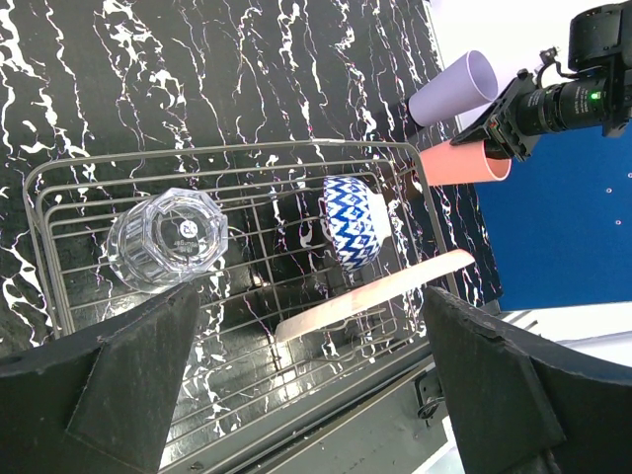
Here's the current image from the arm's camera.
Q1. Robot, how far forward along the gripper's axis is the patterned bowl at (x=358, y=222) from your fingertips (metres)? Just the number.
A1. 0.186

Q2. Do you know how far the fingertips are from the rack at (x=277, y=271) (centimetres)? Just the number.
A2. 31.1

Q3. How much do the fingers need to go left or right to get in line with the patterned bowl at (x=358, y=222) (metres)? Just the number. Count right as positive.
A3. 0.043

